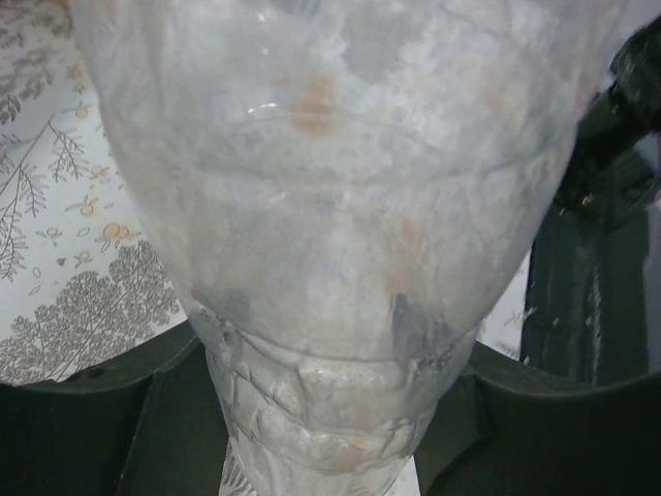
**Pixel (22,297) farther than pixel (334,335) by? Tell me briefly.**
By about 194 millimetres.

**What depth would a depth sensor at the camera report for pixel (19,300)? Tell me briefly.**
Depth: 255 millimetres.

**If I'm looking through this camera, how far away is pixel (36,248)? Answer in a sentence.**
It's 269 millimetres away.

**Estimate depth: pixel (52,330). Tell me briefly.**
252 millimetres or so.

**i need the depth for pixel (95,216)
Answer in a sentence.**
Its depth is about 288 millimetres.

